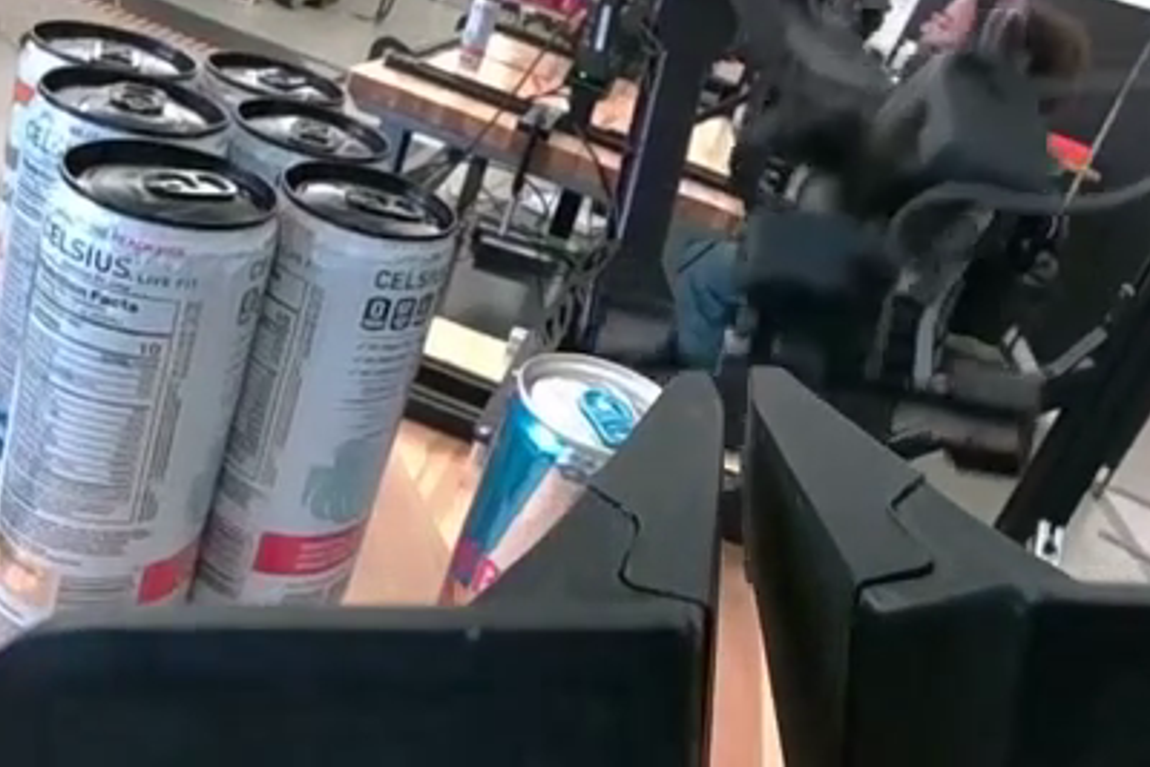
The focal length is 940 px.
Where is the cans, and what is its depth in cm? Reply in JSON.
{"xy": [148, 366], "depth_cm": 23.7}
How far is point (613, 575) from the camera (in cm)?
6.1
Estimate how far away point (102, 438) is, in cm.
24.0
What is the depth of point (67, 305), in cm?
23.2
